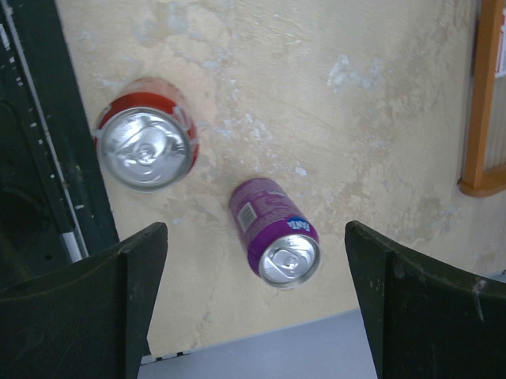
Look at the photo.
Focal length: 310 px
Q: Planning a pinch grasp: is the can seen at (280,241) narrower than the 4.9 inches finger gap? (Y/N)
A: Y
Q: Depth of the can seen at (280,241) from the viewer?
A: The can seen at (280,241) appears at a camera distance of 9.7 inches.
